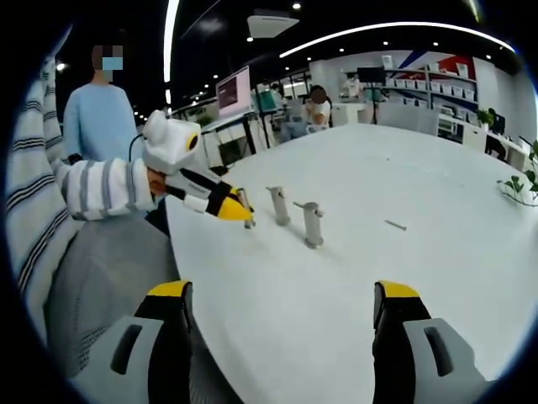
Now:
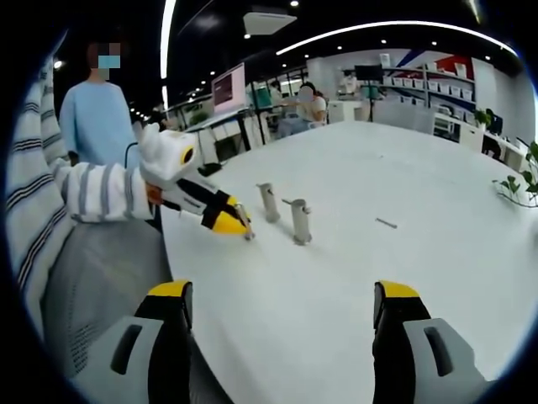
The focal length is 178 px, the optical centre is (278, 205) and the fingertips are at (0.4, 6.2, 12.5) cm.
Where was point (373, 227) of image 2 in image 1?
[381, 229]
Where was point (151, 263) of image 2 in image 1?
[158, 266]
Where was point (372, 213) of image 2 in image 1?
[379, 215]
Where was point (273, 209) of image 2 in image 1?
[284, 212]
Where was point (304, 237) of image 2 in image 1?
[316, 241]
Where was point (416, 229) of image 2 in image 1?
[423, 230]
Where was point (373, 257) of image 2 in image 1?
[381, 260]
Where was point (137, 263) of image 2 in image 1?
[142, 264]
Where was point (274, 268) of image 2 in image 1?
[285, 270]
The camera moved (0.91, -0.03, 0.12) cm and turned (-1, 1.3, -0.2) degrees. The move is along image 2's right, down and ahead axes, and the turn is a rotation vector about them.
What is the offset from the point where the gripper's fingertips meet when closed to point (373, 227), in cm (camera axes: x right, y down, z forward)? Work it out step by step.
Match in image 1: (381, 229)
Lens distortion: too large to triangulate
Depth ~ 24.5 cm
Right of the camera ~ 14.7 cm
Down from the camera ~ 3.4 cm
From the fingertips = (right, down, depth) - fingertips = (14.7, 3.4, 24.5) - (0.4, 6.2, 12.5) = (14.3, -2.8, 12.0) cm
Would the fingertips close on that exact spot? no
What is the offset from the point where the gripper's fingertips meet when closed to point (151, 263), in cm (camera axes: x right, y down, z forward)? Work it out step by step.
Match in image 1: (158, 266)
Lens distortion: too large to triangulate
Depth ~ 24.3 cm
Right of the camera ~ -22.2 cm
Down from the camera ~ 10.2 cm
From the fingertips = (right, down, depth) - fingertips = (-22.2, 10.2, 24.3) - (0.4, 6.2, 12.5) = (-22.6, 4.0, 11.8) cm
Would the fingertips close on that exact spot? no
